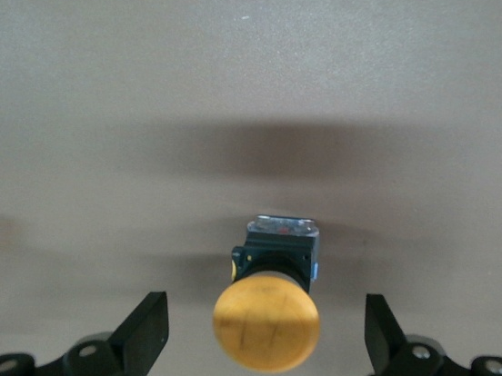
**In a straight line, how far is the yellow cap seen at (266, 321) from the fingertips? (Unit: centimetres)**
4.4

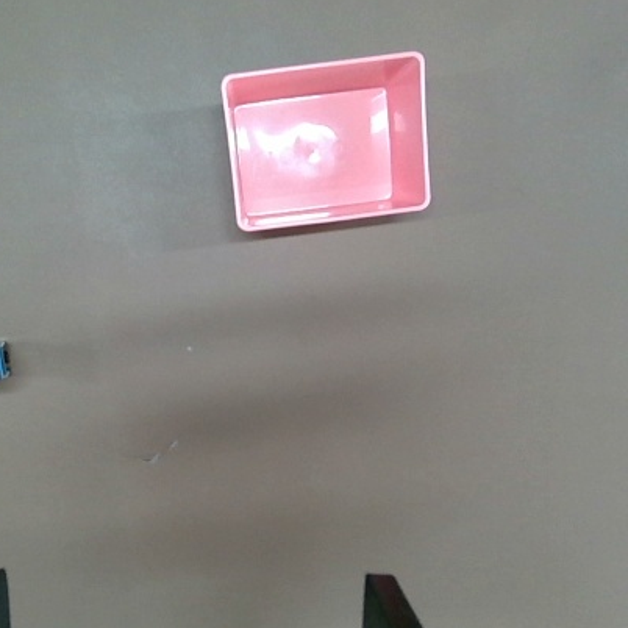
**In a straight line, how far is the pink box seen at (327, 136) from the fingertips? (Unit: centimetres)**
42.6

